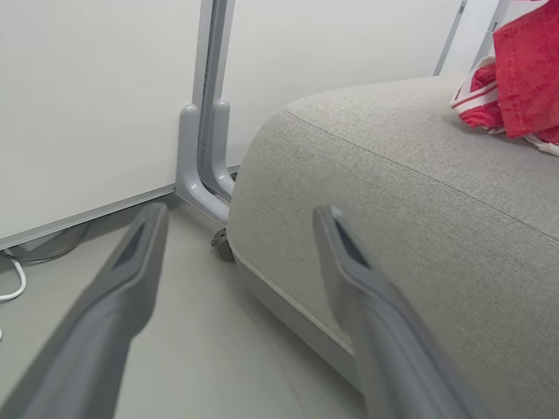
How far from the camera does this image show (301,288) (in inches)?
18.60

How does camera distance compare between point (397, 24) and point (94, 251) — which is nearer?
point (94, 251)

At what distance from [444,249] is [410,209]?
4.5cm

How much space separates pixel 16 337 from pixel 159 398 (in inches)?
8.45

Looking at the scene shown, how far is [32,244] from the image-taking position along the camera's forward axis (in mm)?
624

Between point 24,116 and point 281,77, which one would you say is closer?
point 24,116

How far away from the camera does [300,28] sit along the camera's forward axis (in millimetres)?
795

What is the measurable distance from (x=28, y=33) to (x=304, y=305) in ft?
1.554

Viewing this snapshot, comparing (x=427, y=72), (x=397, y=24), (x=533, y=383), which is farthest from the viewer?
(x=427, y=72)

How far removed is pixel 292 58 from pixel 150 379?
0.668m

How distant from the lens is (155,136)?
0.659m

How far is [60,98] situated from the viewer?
0.501 metres

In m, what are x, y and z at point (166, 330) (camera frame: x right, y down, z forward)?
(-0.165, 0.177, 0.563)

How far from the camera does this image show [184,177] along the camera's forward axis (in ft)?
2.462

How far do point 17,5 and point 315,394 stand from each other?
0.611 meters

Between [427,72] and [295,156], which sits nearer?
[295,156]

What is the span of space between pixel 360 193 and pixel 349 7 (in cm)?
66.3

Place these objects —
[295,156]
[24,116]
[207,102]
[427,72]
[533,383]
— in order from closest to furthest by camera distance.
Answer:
1. [533,383]
2. [295,156]
3. [24,116]
4. [207,102]
5. [427,72]

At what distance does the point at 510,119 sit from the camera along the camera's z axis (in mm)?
396

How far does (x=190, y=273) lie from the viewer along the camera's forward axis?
66.6 centimetres

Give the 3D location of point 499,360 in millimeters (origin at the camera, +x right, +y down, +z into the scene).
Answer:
(180, 124, 330)

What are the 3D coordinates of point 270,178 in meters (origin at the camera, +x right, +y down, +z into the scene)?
(-0.010, -0.038, 0.467)

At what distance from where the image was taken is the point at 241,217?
0.524 meters
